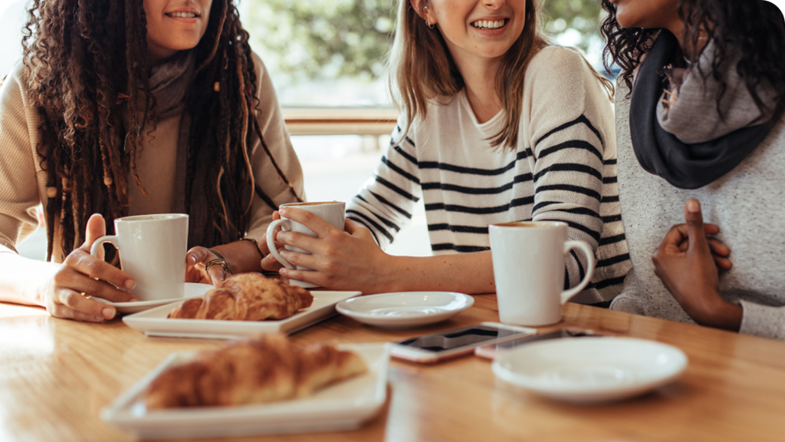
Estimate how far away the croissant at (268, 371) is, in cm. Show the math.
Edge pixels: (145, 392), (366, 364)
Real size parallel to the image plane ≈ 17.4 cm
Size in pixels = √((366 - 145)² + (392 - 364)²) = 223 px
Focal length ≈ 600 px
Depth = focal length · real size / size in pixels = 600 · 17.4 / 223 = 46.8 cm
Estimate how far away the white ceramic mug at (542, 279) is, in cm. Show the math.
Edge pixels: (492, 262), (596, 262)
Real size parallel to the image plane ≈ 13.0 cm
Size in pixels = 596 - 492 = 104 px
Depth = focal length · real size / size in pixels = 600 · 13.0 / 104 = 75.0 cm
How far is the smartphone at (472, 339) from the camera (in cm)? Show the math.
Edge pixels: (391, 356), (528, 327)
Real size parallel to the image plane ≈ 15.9 cm
Size in pixels = √((528 - 391)² + (356 - 327)²) = 140 px
Depth = focal length · real size / size in pixels = 600 · 15.9 / 140 = 68.1 cm
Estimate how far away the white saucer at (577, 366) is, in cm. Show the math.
Edge pixels: (491, 369), (685, 369)
Real size parallel to the image plane ≈ 17.4 cm
Size in pixels = 685 - 491 = 194 px
Depth = focal length · real size / size in pixels = 600 · 17.4 / 194 = 53.8 cm
